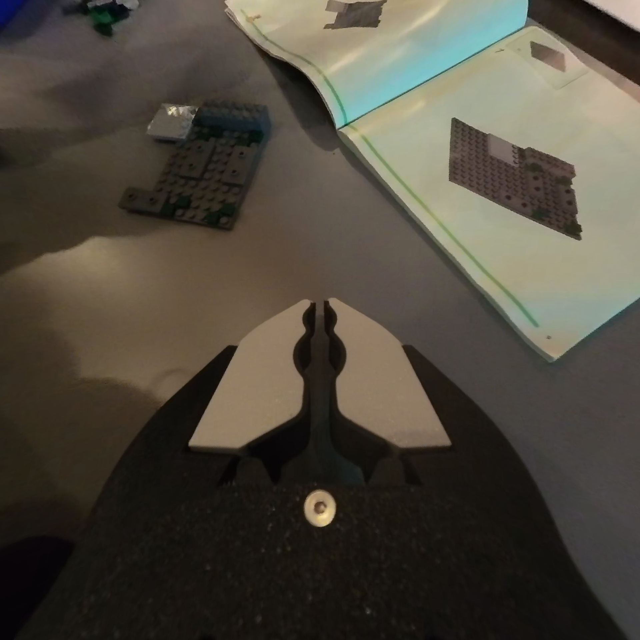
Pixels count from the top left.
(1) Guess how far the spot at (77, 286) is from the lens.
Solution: 17.3 centimeters
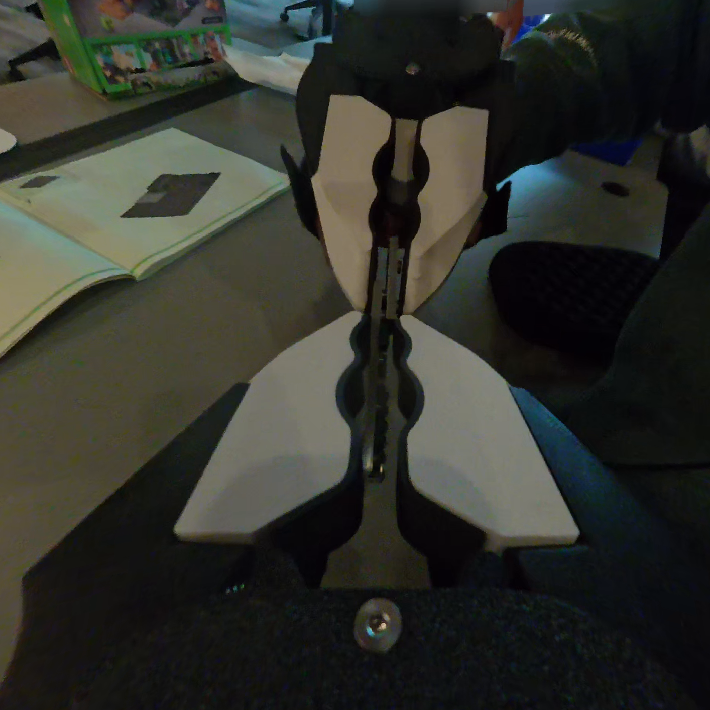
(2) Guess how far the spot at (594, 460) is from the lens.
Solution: 7.4 centimeters
